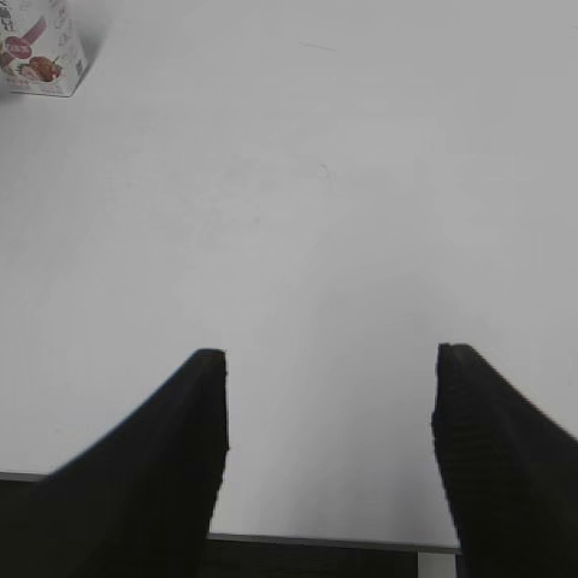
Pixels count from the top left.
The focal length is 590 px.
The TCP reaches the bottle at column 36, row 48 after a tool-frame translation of twenty-one centimetres to the left, four centimetres up and thirty-eight centimetres forward.
